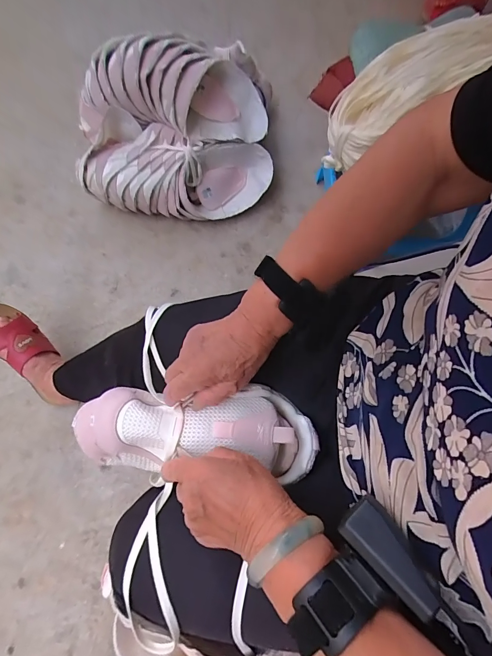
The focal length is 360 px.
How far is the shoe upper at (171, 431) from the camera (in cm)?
37.8
